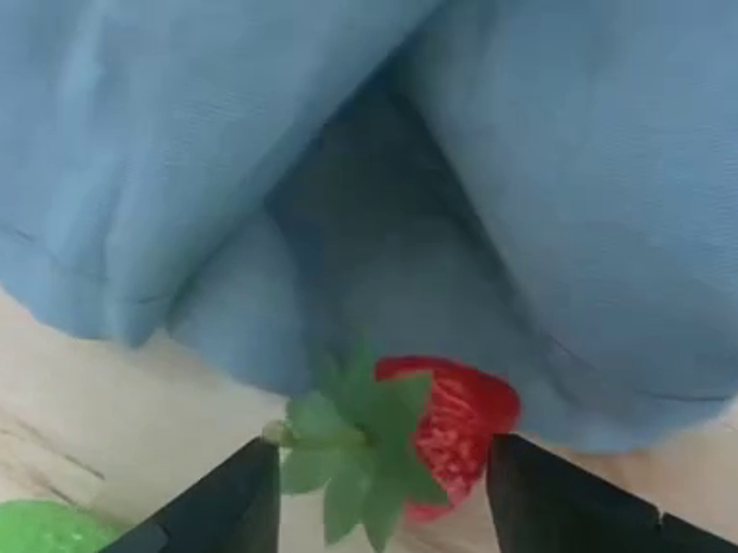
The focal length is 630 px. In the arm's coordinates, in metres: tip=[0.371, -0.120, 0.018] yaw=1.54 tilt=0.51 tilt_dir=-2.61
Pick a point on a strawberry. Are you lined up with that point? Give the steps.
Strawberry: at (438, 438)
Where the gripper would land: (393, 454)
Offset right in the picture ~ 0.008 m
Offset up in the picture ~ 0.003 m
Picture right, in the arm's axes = (cos(yaw), sin(yaw)) = (cos(1.54), sin(1.54)) = (0.031, 1.000)
Picture up, in the arm's axes = (-sin(yaw), cos(yaw)) = (-1.000, 0.031)
Move = offset right * picture right + offset up * picture up = 0.008 * (0.031, 1.000) + 0.003 * (-1.000, 0.031) = (-0.003, 0.008) m
Goal = tip + move = (0.371, -0.120) + (-0.003, 0.008) = (0.368, -0.112) m
Distance to move = sqrt((-0.003)**2 + 0.008**2) = 0.009 m
Lined up (within 0.02 m)? 0.009 < 0.02, so yes
